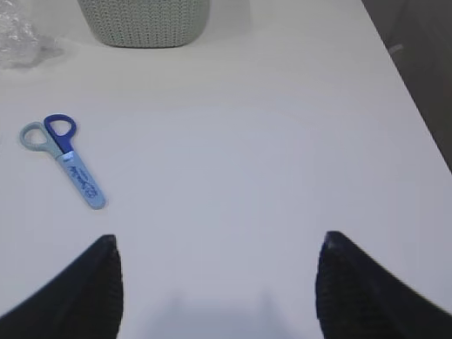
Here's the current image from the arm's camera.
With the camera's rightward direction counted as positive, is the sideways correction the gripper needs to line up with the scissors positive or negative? negative
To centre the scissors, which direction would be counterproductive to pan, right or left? right
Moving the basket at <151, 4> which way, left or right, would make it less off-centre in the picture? right
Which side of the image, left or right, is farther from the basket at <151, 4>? right
